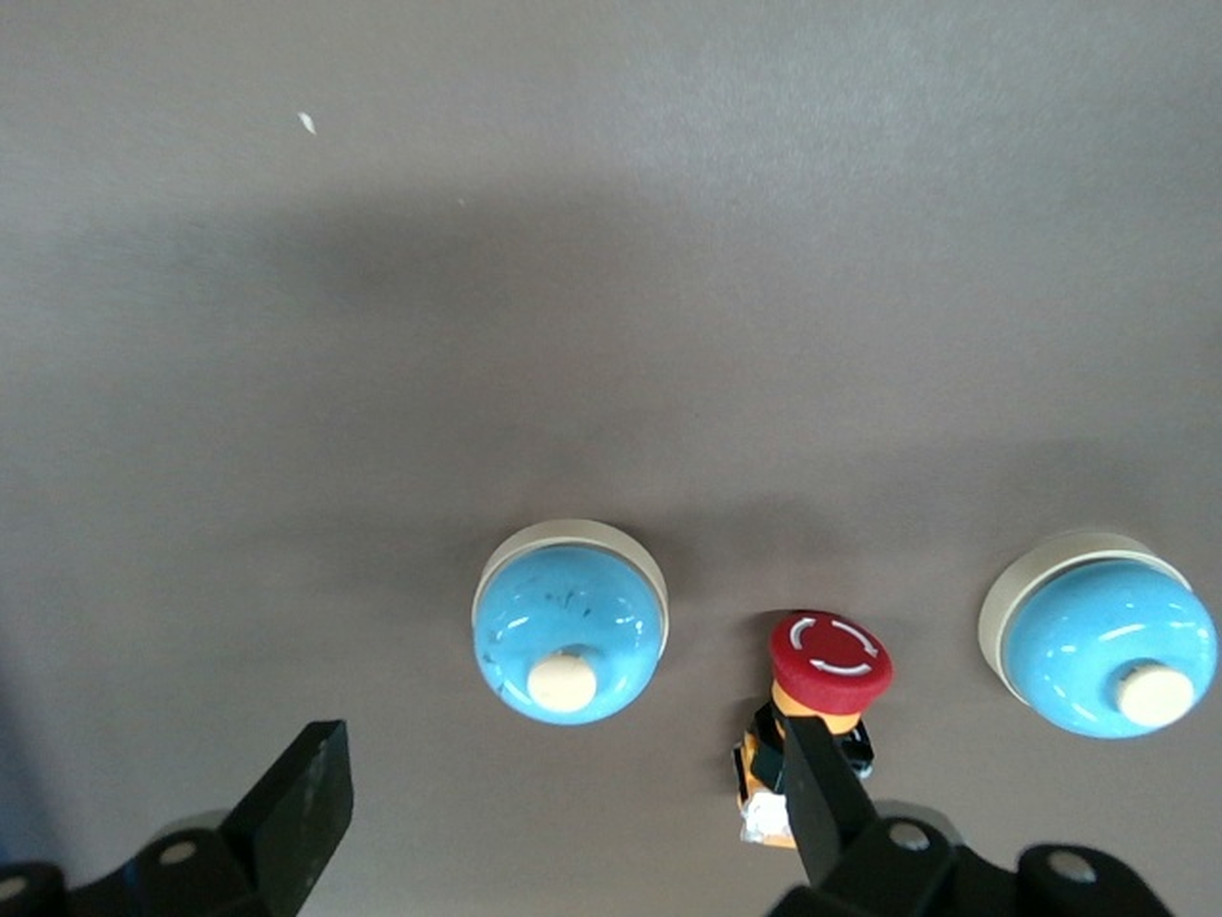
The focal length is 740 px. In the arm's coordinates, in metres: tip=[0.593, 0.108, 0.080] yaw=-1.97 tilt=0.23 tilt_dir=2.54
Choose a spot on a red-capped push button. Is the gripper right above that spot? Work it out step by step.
Red-capped push button: pixel (829, 660)
Where the gripper would land: (584, 608)
Gap right in the picture: about 0.074 m
Gap up in the picture: about -0.023 m
Picture right, in the arm's axes = (cos(yaw), sin(yaw)) = (cos(-1.97), sin(-1.97)) = (-0.389, -0.921)
Picture up, in the arm's axes = (-sin(yaw), cos(yaw)) = (0.921, -0.389)
Move = gap right * picture right + gap up * picture up = 0.074 * (-0.389, -0.921) + (-0.023) * (0.921, -0.389) = (-0.050, -0.059) m
New position = tip + move = (0.593, 0.108) + (-0.050, -0.059) = (0.543, 0.049) m
Distance to move = sqrt((-0.050)^2 + (-0.059)^2) = 0.077 m
Lined up (within 0.02 m)? 0.077 >= 0.02, so no
